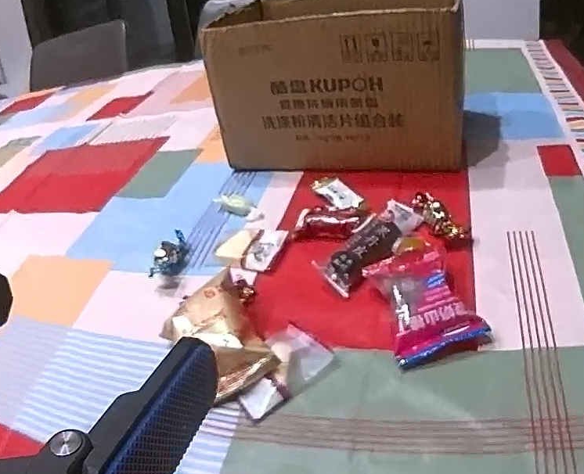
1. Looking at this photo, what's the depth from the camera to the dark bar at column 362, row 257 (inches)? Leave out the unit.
13.0
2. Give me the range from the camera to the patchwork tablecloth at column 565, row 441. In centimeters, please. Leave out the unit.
19.8
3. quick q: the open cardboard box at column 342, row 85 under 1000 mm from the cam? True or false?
True
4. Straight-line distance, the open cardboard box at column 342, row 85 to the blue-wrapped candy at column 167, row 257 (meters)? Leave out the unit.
0.201
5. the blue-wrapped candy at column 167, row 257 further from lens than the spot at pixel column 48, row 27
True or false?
False
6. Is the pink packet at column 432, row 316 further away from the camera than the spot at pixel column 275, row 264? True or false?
False
